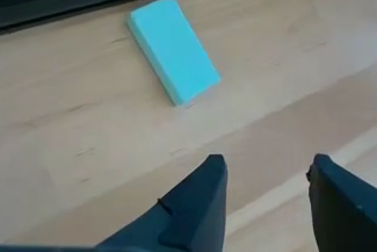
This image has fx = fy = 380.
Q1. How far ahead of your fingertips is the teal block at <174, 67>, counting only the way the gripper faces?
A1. about 12.1 cm

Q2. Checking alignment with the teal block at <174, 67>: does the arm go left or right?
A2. left

